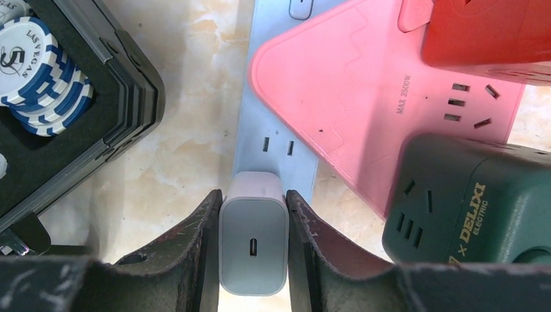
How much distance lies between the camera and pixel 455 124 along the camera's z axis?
0.141 metres

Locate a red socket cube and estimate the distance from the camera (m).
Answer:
(504, 19), 0.093 m

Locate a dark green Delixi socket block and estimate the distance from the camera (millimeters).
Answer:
[482, 202], 93 millimeters

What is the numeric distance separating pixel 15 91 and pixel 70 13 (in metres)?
0.036

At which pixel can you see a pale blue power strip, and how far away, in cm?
(252, 138), 15.1 cm

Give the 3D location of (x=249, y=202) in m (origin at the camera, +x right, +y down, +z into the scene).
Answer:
(-0.009, 0.016, 0.112)

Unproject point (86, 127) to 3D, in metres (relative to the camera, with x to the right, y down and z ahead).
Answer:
(-0.077, -0.012, 0.126)

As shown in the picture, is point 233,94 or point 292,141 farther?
point 233,94

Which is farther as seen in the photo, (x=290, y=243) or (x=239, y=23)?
(x=239, y=23)

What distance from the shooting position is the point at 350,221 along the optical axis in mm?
199

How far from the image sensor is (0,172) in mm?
137

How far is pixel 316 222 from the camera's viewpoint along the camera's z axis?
0.106 metres

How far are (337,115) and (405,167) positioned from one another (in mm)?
35

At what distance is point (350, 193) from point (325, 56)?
9.7 cm

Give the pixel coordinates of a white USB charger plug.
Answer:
(253, 245)

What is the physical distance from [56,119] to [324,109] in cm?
11.1

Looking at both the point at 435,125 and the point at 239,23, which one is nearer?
the point at 435,125

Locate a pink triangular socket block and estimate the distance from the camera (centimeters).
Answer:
(365, 99), 12.8 centimeters

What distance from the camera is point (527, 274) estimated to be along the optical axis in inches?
1.33

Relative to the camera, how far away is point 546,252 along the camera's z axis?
89 millimetres

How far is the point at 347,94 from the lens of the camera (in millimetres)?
127

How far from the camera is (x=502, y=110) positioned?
141mm
